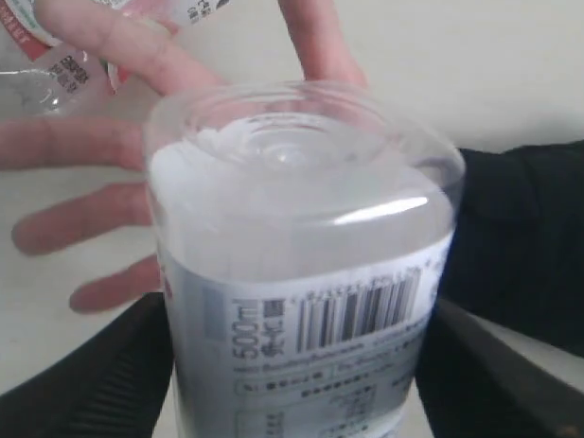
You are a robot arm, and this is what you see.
The depth of the surface at column 91, row 415 is 73 millimetres.
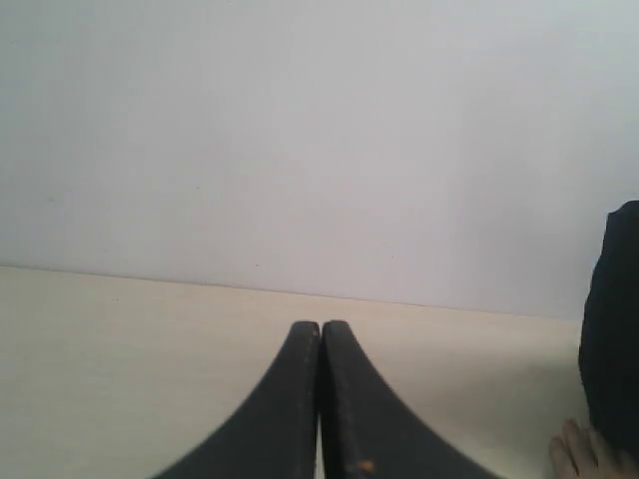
The depth of the surface at column 293, row 369 is 91 millimetres.
